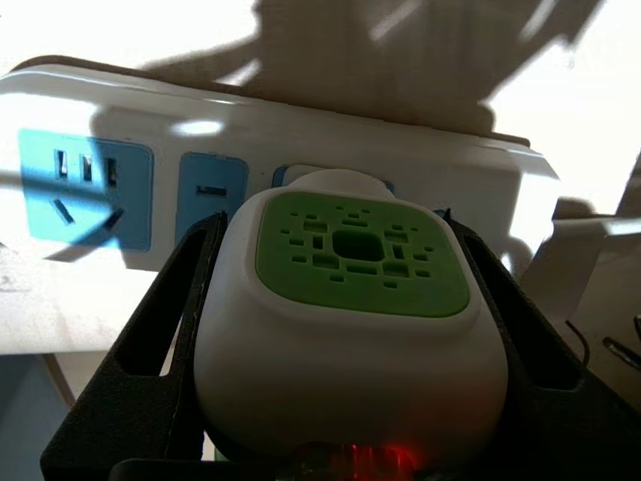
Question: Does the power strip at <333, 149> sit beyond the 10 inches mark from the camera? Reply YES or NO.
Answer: NO

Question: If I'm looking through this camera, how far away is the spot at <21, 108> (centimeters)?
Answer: 12.2 centimeters

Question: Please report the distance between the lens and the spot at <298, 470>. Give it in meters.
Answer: 0.073 meters

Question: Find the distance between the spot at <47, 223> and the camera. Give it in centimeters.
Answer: 13.8 centimeters

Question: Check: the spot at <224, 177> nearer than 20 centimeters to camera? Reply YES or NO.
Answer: YES

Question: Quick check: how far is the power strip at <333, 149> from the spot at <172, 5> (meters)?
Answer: 0.059 meters

